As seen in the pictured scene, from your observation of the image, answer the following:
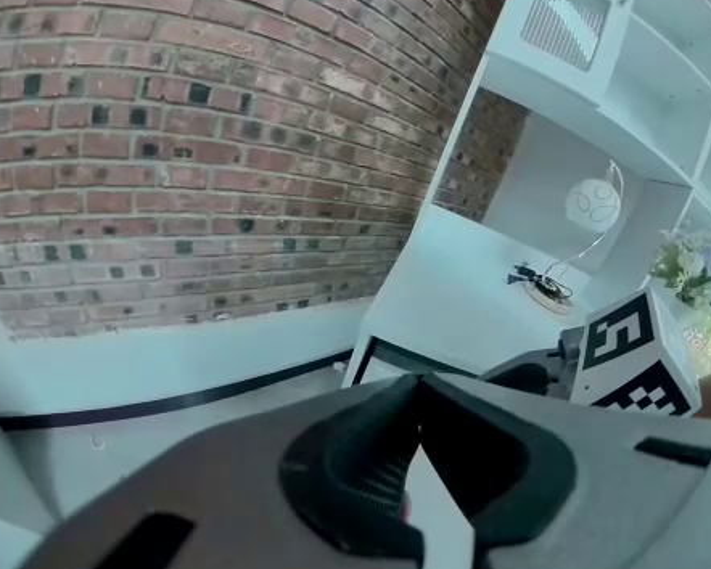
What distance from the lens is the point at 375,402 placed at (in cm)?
8.9

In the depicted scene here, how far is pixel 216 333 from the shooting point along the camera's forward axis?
78.8cm

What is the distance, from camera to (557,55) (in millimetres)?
275

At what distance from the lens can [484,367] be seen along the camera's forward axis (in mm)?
301

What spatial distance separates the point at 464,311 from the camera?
16.29 inches

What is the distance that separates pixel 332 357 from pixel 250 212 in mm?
768

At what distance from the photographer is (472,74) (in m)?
0.620

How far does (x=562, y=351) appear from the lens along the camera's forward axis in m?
0.151

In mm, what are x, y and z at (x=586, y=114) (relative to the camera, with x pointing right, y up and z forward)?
(563, 431, 347)

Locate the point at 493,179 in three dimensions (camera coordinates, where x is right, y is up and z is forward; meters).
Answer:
(0.705, 0.554, 1.060)

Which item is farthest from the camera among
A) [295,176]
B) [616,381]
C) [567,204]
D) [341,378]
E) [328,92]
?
[341,378]

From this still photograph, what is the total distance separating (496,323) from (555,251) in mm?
988

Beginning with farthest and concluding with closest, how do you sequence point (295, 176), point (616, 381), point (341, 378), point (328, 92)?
point (341, 378)
point (295, 176)
point (328, 92)
point (616, 381)

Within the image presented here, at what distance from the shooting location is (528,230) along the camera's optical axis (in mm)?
1068

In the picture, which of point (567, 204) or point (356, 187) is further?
point (356, 187)

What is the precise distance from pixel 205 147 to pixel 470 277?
0.687m

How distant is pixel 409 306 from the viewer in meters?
0.386

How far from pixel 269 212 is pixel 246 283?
23.5 centimetres

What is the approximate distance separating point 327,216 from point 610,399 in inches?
29.71

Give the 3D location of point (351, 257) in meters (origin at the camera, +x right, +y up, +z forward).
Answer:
(-0.016, 0.098, 0.913)

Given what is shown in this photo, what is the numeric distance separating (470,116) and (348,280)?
0.816 metres

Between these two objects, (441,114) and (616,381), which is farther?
(441,114)

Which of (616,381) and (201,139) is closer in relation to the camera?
(616,381)
